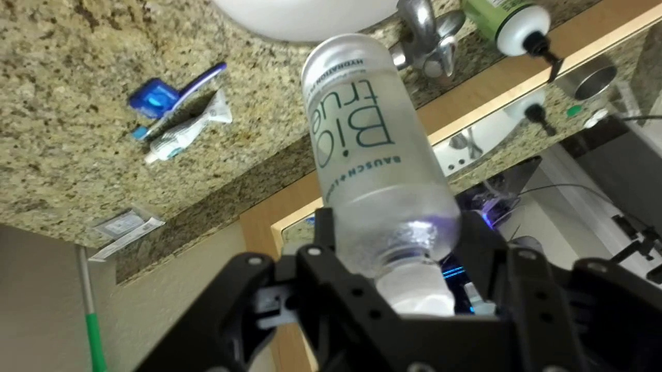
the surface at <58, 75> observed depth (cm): 47.5
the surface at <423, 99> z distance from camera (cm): 58.8
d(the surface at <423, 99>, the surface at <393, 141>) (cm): 45.5
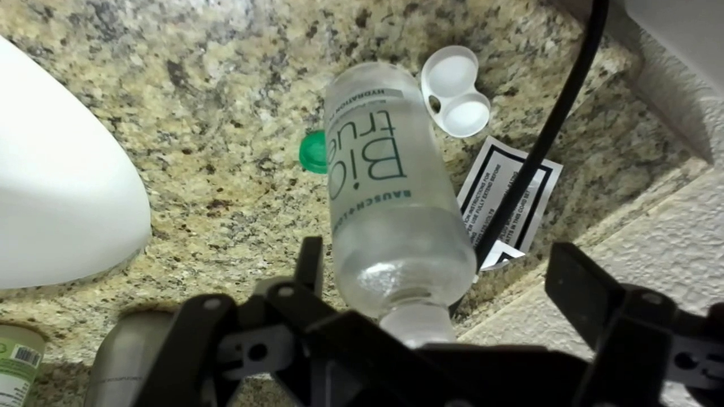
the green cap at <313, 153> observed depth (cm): 28.3
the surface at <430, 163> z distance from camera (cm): 18.6
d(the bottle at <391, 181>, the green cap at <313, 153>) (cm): 11.9
